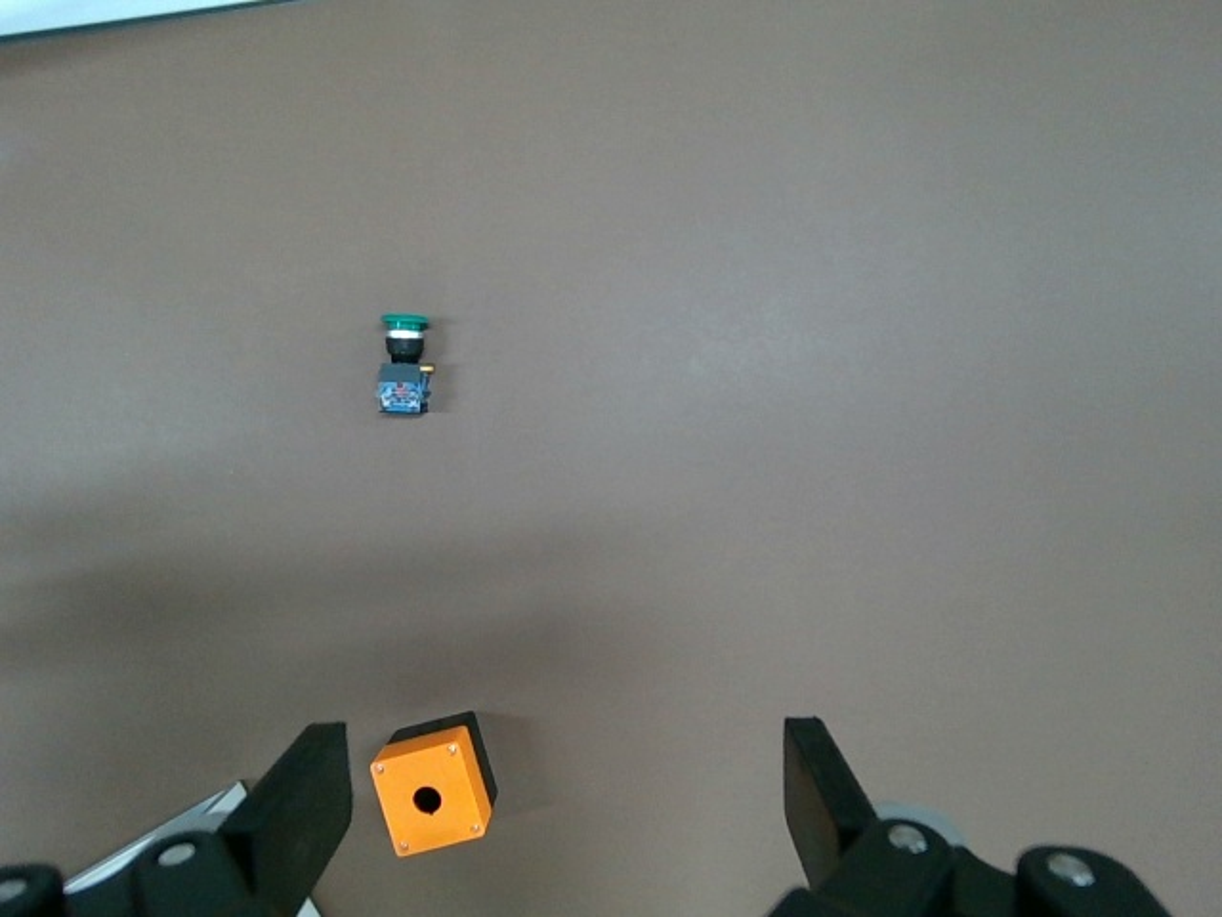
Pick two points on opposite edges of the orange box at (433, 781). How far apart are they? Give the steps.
True span ≈ 9.5 cm
Opposite edges: (418, 726), (451, 844)
Span in pixels = √((451 − 418)² + (844 − 726)²) = 123 px
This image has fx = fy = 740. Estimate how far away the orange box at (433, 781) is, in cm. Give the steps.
Distance from the camera = focal length × true span ÷ span in pixels = 740 × 9.5 ÷ 123 = 57.2 cm
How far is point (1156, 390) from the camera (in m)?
0.596
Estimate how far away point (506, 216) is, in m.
0.598
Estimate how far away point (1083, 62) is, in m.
0.579
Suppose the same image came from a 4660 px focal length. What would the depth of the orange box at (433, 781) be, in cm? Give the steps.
Distance from the camera = focal length × true span ÷ span in pixels = 4660 × 9.5 ÷ 123 = 359.9 cm
